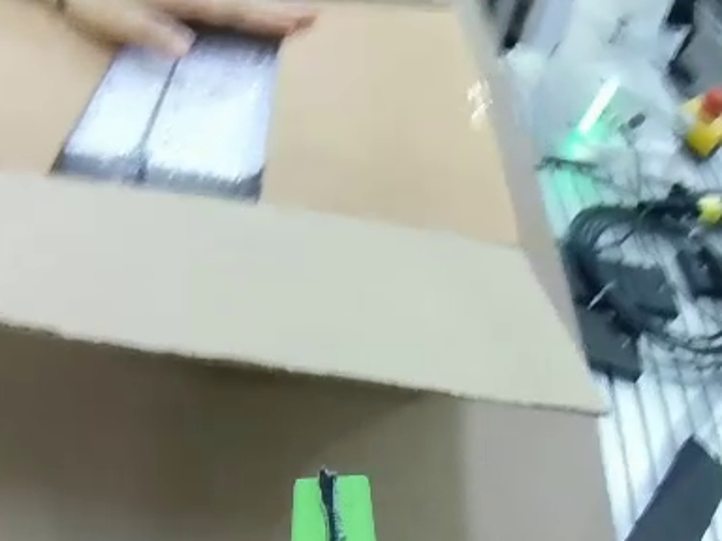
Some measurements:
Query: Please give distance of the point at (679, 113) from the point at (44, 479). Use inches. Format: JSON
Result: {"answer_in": 36.6}
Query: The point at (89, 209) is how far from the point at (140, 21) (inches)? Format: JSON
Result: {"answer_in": 7.8}
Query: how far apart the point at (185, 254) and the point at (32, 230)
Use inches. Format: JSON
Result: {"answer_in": 2.2}
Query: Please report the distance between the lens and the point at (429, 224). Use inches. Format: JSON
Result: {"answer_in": 12.4}
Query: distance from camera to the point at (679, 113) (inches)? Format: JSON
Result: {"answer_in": 35.5}
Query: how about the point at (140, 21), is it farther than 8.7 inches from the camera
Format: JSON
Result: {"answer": true}
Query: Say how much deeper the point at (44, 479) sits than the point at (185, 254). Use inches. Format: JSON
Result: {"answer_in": 2.6}
